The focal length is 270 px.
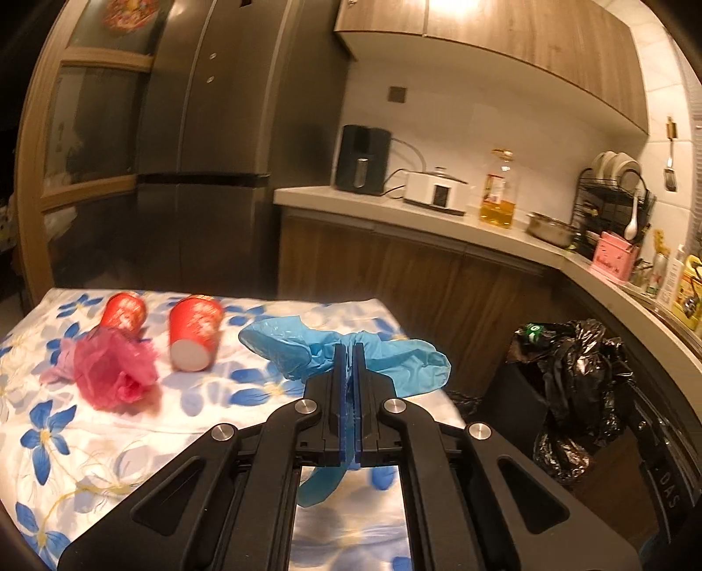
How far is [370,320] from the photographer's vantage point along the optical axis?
1.559 feet

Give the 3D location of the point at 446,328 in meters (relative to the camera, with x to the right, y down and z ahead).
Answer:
(0.327, 0.138, 0.869)

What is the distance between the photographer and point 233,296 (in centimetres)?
89.3

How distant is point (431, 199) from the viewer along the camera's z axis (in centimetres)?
93.8

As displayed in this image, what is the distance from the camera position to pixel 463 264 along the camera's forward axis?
2.566ft

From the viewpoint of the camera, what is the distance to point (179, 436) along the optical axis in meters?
0.187

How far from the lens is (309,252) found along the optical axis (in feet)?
2.953

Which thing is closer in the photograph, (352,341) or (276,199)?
(352,341)

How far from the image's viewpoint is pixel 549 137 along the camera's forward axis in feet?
3.074

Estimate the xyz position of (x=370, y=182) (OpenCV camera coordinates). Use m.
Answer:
(0.086, -0.428, 1.045)

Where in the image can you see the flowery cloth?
(132, 431)

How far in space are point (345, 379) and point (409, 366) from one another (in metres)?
0.039

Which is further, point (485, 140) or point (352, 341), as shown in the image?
point (485, 140)

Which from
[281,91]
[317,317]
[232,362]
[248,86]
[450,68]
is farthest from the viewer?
[450,68]

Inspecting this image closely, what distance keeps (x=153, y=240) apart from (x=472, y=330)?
1.287 meters

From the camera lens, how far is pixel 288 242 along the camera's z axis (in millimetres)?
907

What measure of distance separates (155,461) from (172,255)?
0.963 m

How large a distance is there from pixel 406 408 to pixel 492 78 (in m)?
1.461
